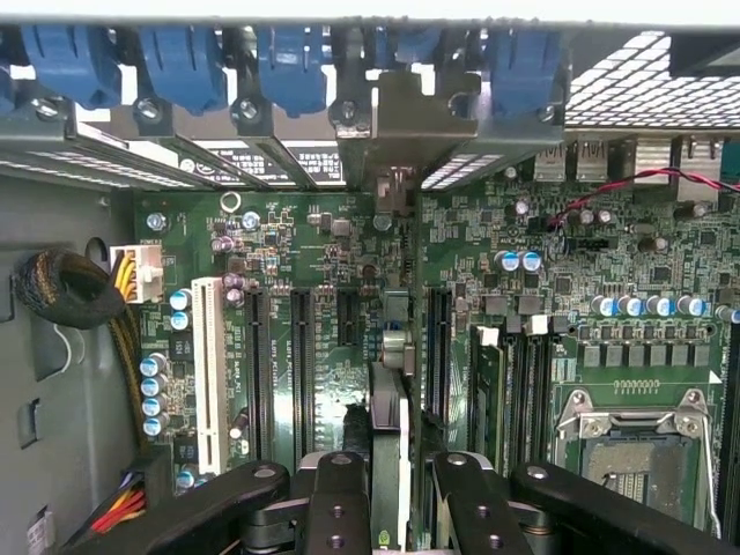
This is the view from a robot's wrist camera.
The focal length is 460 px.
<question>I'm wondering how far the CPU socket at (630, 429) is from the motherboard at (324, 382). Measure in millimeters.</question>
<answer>147 mm</answer>
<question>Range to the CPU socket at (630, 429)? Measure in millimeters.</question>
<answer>214 mm</answer>
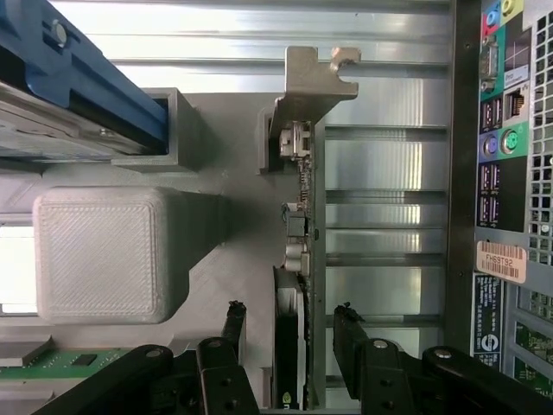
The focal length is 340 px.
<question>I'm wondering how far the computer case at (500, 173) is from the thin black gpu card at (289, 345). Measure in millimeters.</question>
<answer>142 mm</answer>
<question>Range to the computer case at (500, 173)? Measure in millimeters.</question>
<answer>178 mm</answer>
